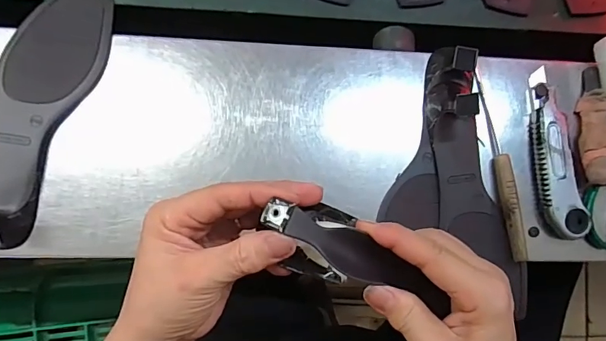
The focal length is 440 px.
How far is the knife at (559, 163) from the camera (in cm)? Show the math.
Opposite edges: (532, 72), (574, 240)
Real span parallel to the image plane ≈ 16.1 cm
Span in pixels = √((574 − 532)² + (240 − 72)²) = 173 px
Distance from the camera = focal length × real span / span in pixels = 440 × 16.1 / 173 = 40.9 cm
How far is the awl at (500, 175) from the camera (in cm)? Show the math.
Opposite edges: (479, 71), (517, 261)
Real span parallel to the image plane ≈ 17.9 cm
Span in pixels = √((517 − 479)² + (261 − 71)²) = 194 px
Distance from the camera = focal length × real span / span in pixels = 440 × 17.9 / 194 = 40.6 cm
